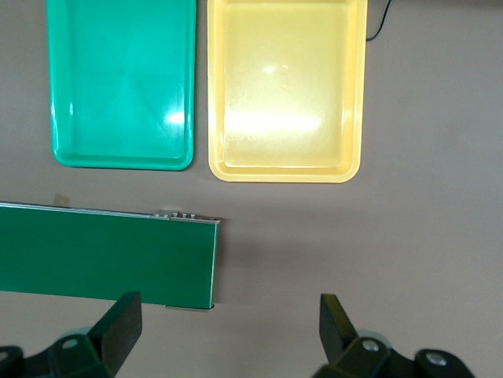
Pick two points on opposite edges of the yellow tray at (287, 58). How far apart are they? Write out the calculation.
Actual size ≈ 26.7 cm
Edges: (208, 91), (362, 91)
Size in the image = 362 - 208 = 154 px
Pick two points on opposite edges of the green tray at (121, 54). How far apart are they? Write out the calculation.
Actual size ≈ 25.2 cm
Edges: (50, 85), (193, 85)
Size in the image = 193 - 50 = 143 px
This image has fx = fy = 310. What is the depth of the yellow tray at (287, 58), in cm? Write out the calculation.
Depth = focal length × actual size / size in the image = 310 × 26.7 / 154 = 53.7 cm
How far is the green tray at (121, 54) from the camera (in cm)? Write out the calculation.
Depth = focal length × actual size / size in the image = 310 × 25.2 / 143 = 54.6 cm
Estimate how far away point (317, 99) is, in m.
0.546
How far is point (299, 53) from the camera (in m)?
0.537
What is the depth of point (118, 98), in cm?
55.1
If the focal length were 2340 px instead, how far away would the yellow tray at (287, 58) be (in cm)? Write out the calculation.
Depth = focal length × actual size / size in the image = 2340 × 26.7 / 154 = 405.7 cm
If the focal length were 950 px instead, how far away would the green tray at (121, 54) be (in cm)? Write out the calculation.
Depth = focal length × actual size / size in the image = 950 × 25.2 / 143 = 167.4 cm
